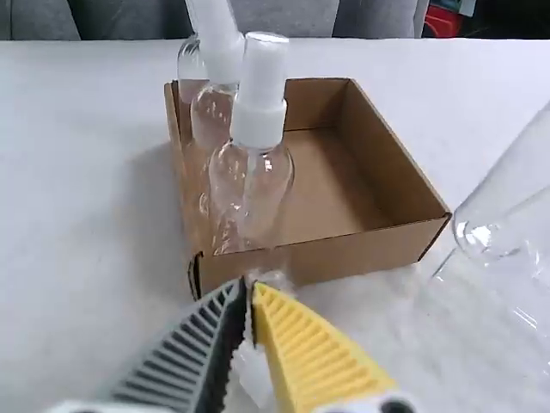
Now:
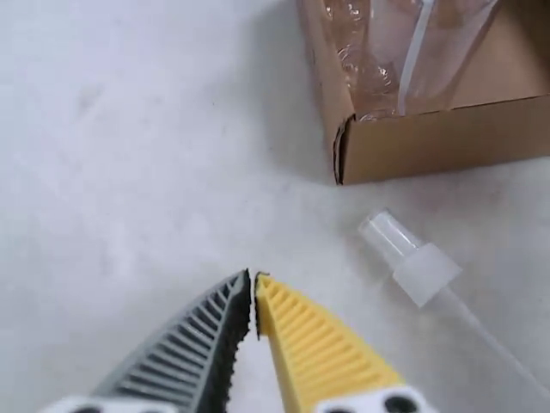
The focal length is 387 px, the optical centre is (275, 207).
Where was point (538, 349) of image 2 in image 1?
out of view
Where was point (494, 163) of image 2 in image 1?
[318, 282]
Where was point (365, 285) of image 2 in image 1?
hidden
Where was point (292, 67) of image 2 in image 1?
[164, 203]
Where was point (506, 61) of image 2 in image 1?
[326, 204]
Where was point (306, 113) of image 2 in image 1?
[173, 242]
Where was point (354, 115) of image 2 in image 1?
[201, 252]
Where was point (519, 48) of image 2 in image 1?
[335, 194]
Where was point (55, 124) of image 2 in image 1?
out of view
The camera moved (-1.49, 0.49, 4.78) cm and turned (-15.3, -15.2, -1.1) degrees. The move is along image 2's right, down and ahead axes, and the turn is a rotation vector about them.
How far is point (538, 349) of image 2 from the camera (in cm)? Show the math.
In image 1: out of view, so can't triangulate
Estimated depth ≈ 15.4 cm
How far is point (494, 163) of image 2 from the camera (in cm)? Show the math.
In image 1: (318, 282)
Lens distortion: small
Without the rotation = (318, 282) rotated by (15.3, 15.2, 1.1) degrees = (426, 180)
Disparity in x = 426 - 494 = -68 px
Pixels from centre = 426 - 275 = 151 px
Depth = (focal length × move right - pixels from centre × move ahead) / disparity = (387 × (-1.49) - 151 × 4.78) / (-68) = (-576.63 - 721.78) / (-68) = -1298.41 / (-68) = 19.1 cm
